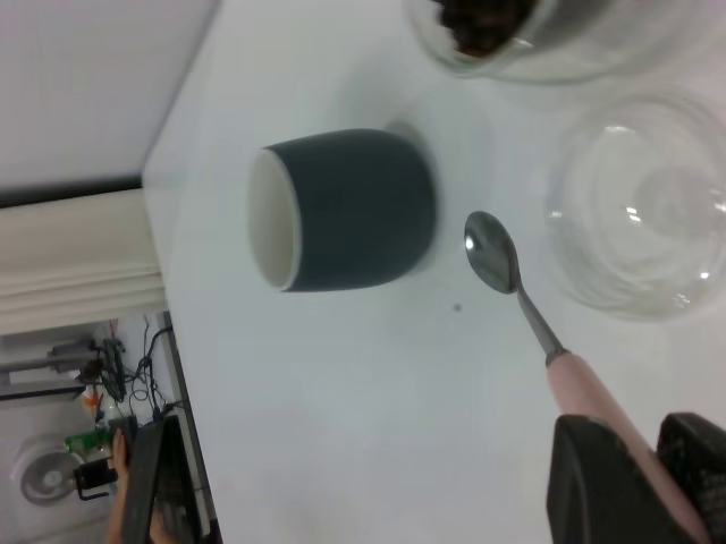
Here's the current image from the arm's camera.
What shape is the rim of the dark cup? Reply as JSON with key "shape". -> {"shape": "round"}
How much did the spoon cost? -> The photo can't tell me what the spoon cost.
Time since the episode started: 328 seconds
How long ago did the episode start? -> 328 seconds ago
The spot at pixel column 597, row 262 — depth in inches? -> 11.8 inches.
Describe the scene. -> A gripper holds a spoon with a pink handle over a white tabletop. A dark cup lies on its side nearby, with clear round dishes to the right and at the top. Blurry clutter, including cables, is visible beyond the table at the lower left.
